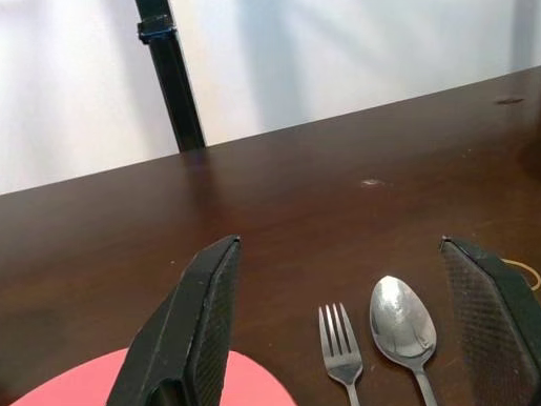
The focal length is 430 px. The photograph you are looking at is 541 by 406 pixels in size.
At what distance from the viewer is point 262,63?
0.905 meters

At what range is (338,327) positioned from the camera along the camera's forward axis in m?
0.282

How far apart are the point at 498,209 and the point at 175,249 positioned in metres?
0.302

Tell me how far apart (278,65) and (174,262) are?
63.2cm

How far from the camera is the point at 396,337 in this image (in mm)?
261

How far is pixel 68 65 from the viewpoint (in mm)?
808

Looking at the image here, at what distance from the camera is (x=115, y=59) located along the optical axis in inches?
32.17

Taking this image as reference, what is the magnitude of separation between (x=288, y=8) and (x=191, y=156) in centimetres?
43.5

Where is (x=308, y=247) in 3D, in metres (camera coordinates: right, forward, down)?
(0.033, 0.374, 0.039)

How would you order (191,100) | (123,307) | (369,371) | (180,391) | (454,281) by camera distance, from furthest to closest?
(191,100), (123,307), (369,371), (454,281), (180,391)

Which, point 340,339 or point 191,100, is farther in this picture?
point 191,100

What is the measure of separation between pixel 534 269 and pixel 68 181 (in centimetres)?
59.4

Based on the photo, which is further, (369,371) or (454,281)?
(369,371)

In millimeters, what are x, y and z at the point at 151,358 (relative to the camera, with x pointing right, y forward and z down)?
(-19, 70, 25)

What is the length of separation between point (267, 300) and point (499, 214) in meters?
0.215

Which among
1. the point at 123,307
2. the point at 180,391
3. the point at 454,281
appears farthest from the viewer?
the point at 123,307

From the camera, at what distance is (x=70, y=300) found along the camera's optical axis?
0.378 m

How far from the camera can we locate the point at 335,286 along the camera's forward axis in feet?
1.053

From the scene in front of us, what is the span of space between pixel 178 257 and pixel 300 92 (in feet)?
2.083

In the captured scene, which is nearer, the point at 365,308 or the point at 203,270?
the point at 203,270

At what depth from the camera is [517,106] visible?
57.2cm

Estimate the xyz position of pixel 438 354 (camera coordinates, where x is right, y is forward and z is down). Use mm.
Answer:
(100, 249, 91)

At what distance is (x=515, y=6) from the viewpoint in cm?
94.6
